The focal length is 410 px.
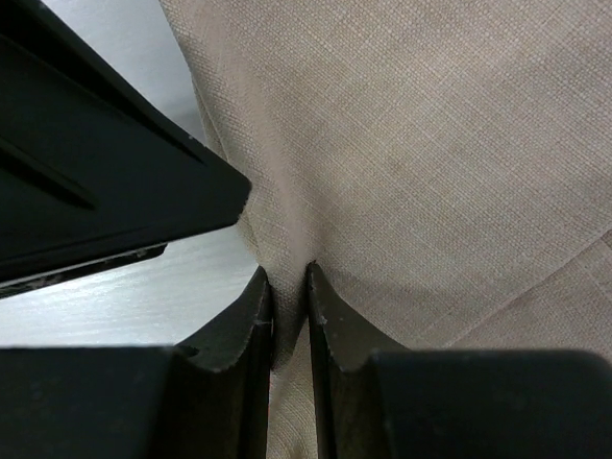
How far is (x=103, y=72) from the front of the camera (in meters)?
0.074

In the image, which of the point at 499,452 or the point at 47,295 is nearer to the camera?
the point at 499,452

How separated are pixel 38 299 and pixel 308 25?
0.187m

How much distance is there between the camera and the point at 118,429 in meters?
0.030

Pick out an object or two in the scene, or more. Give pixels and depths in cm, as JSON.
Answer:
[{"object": "napkin", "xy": [434, 128], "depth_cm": 12.1}]

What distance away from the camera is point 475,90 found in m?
0.116

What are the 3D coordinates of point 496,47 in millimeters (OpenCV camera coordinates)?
(52, -50, 112)

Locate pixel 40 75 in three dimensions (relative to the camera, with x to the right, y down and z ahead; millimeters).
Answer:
(-48, -28, 71)

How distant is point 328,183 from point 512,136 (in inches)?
2.18

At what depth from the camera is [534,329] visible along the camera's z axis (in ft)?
0.425

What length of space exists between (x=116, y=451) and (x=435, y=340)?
127 millimetres

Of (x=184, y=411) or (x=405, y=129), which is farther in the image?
(x=405, y=129)

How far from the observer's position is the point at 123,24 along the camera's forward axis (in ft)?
0.499

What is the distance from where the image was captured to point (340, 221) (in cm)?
13.7

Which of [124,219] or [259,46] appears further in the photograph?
[259,46]

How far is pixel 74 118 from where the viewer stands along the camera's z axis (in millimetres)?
74

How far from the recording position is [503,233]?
124 millimetres

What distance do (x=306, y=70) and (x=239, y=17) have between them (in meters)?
0.025
